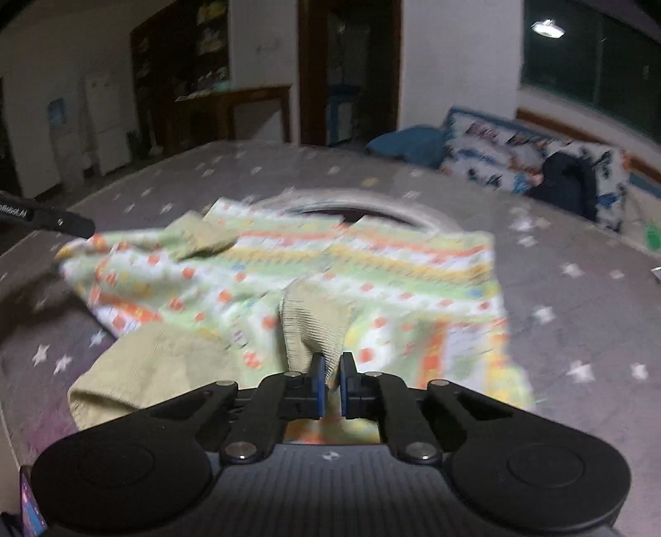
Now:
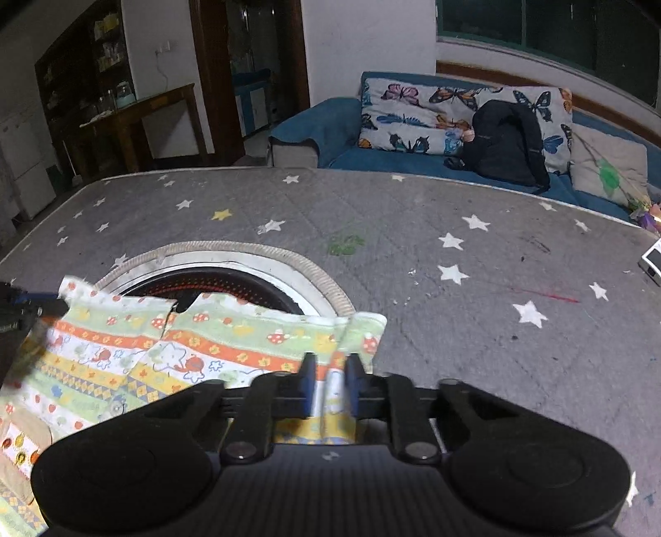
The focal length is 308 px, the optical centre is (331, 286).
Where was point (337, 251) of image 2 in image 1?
[454, 218]
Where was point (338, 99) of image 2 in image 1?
[426, 127]
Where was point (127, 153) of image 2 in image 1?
[222, 133]
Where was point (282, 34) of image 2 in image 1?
[375, 55]
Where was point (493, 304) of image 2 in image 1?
[547, 262]
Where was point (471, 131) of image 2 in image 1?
[538, 177]
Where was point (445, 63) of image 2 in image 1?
[524, 111]
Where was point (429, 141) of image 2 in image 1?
[501, 180]
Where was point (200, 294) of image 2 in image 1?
[365, 221]
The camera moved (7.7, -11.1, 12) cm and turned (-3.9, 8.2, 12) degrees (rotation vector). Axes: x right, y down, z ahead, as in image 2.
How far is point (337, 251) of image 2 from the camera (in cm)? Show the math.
Same point in image 1: (454, 218)
Lens distortion: too large to triangulate
Depth ≈ 26.2 cm
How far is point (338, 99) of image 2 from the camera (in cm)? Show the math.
Same point in image 1: (426, 127)
Lens distortion: too large to triangulate
Depth ≈ 143.1 cm
